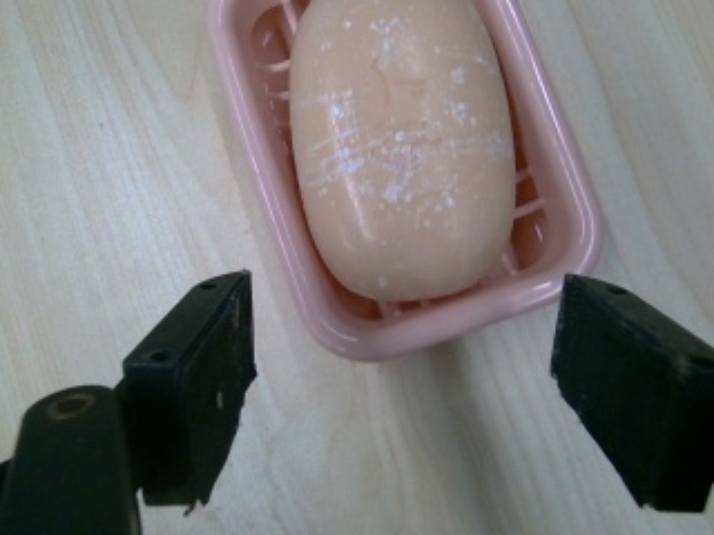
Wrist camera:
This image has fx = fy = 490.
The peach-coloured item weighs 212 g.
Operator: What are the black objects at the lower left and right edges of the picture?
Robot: Gripper fingers
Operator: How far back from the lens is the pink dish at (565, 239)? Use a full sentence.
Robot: The pink dish at (565, 239) sits 0.128 m from the camera.
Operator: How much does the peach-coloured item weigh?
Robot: 212 g
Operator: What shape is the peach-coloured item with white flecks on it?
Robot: A rounded, elongated oval
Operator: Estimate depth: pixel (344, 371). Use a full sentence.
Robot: In this image, the depth of pixel (344, 371) is roughly 0.158 m.
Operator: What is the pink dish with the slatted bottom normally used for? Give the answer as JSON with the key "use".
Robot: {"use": "holding a bar of soap"}
